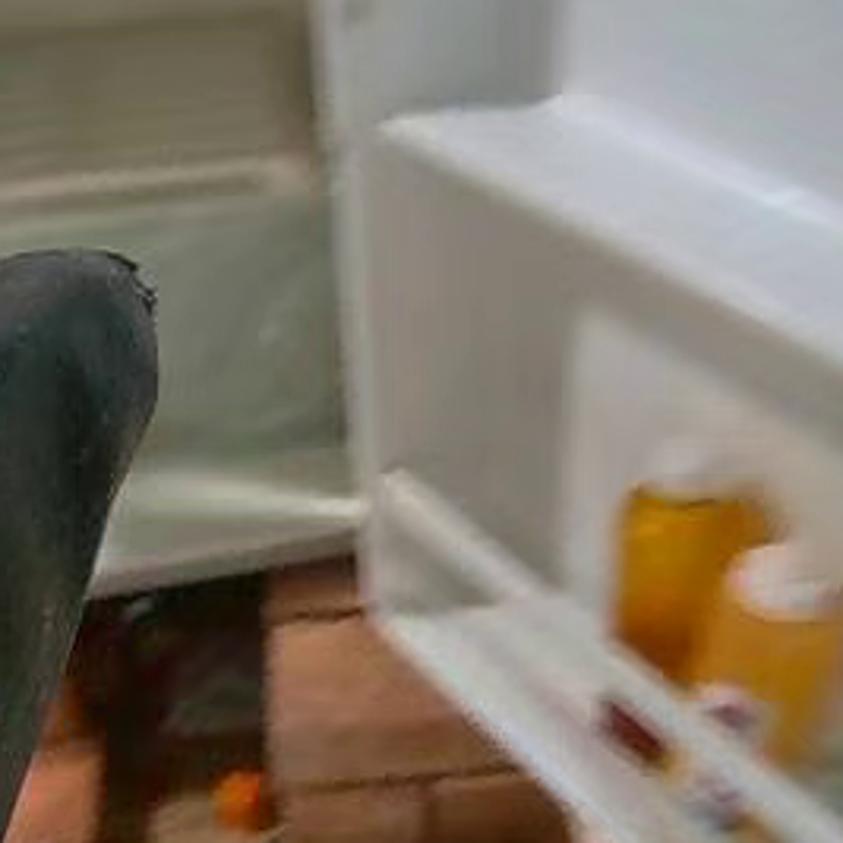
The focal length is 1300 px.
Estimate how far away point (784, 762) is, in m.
0.55
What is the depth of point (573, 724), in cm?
67.1
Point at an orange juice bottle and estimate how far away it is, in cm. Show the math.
Location: (696, 516)
Endpoints: (618, 522), (718, 584)
Size in the image = sqrt((718 - 618)^2 + (584 - 522)^2) = 118 px
Physical size ≈ 5.3 cm
Depth = focal length * physical size / size in the image = 1300 * 5.3 / 118 = 58.4 cm
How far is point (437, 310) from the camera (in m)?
0.66
